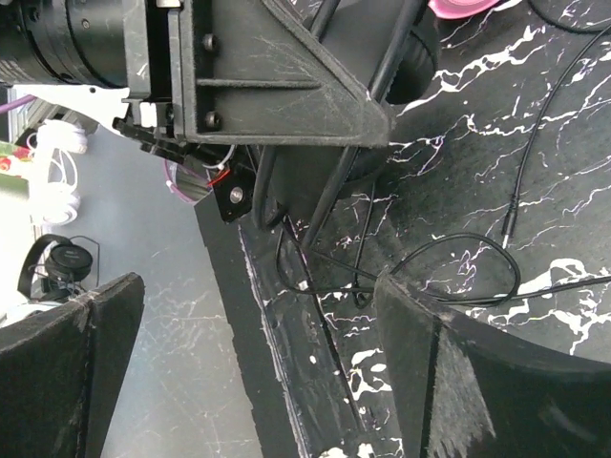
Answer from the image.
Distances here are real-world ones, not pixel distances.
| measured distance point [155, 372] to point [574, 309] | 0.483 m |
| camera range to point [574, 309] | 0.310 m |
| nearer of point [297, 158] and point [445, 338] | point [445, 338] |
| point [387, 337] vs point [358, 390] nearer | point [387, 337] |
